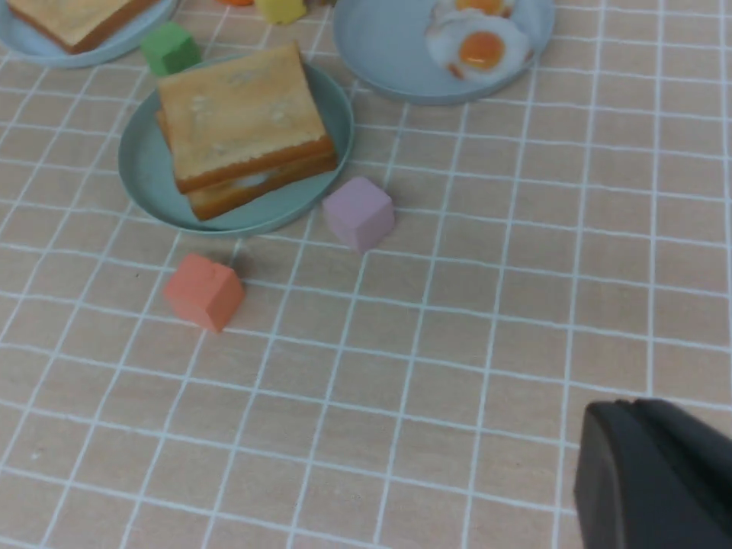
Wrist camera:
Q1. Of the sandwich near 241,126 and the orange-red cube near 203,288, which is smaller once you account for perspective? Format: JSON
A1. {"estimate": "orange-red cube"}

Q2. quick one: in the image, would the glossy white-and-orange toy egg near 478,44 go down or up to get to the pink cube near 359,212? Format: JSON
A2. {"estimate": "down"}

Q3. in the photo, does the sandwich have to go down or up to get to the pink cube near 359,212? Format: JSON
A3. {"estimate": "down"}

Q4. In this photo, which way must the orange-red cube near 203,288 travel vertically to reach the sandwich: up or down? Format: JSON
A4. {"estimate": "up"}

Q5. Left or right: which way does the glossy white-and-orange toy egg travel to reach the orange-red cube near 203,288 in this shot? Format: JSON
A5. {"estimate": "left"}

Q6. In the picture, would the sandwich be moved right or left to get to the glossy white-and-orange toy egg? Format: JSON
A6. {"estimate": "right"}

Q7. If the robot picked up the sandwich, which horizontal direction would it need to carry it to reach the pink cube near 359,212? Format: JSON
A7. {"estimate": "right"}

